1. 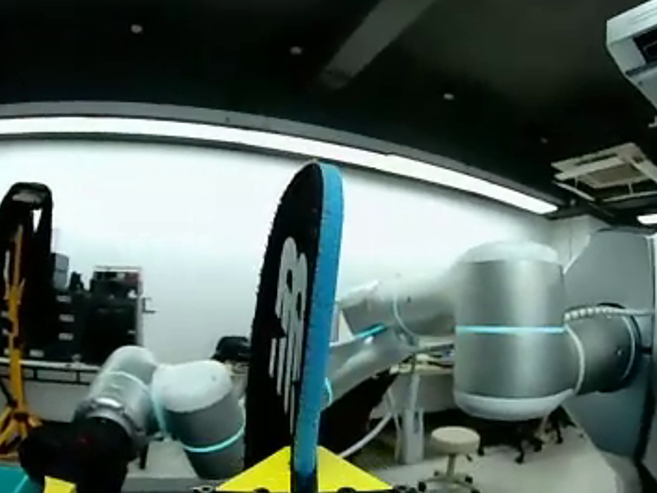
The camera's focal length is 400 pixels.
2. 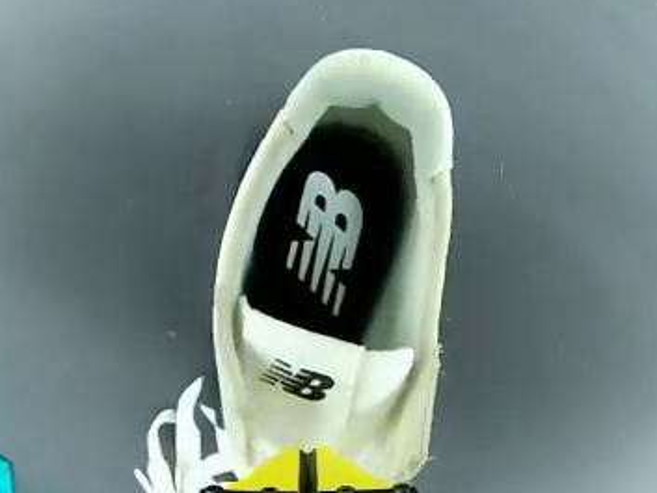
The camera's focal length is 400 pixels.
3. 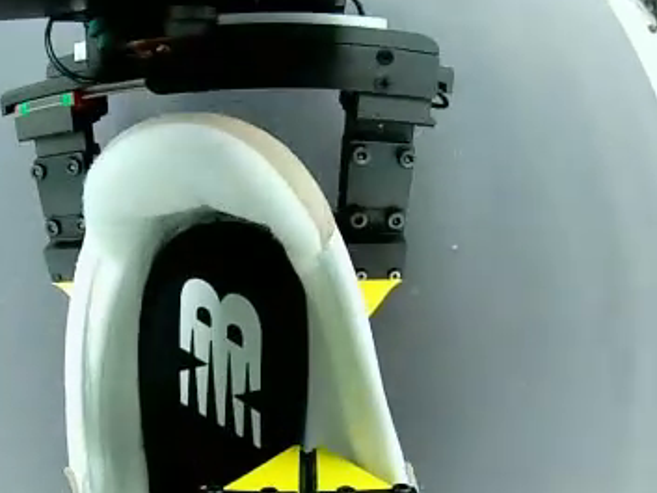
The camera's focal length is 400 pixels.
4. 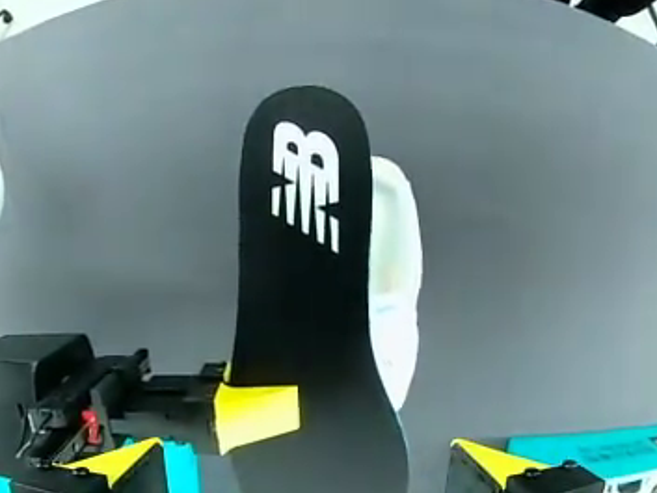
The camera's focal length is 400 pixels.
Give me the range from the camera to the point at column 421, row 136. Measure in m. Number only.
0.47
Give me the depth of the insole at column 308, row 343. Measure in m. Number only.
0.17
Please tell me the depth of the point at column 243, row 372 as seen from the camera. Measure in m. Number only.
0.17
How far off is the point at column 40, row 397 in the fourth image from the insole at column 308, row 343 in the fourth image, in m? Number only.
0.13
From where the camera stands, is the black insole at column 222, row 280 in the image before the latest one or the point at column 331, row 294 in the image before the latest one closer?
point at column 331, row 294 in the image before the latest one
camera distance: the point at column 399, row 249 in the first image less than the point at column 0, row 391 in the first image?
no
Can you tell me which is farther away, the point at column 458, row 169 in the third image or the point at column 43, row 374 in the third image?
point at column 458, row 169 in the third image
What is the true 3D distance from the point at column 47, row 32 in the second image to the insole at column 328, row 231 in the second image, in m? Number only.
0.26
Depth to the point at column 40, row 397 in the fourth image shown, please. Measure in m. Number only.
0.13
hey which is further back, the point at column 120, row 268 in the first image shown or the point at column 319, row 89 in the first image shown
point at column 319, row 89 in the first image shown
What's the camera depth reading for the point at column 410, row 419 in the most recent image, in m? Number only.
0.45
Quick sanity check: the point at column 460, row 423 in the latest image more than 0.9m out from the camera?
no
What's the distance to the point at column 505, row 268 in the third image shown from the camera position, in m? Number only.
0.20
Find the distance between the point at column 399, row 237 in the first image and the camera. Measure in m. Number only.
3.72
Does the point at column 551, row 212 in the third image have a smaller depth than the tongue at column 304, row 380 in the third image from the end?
no
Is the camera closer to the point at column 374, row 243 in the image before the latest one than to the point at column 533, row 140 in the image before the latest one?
yes
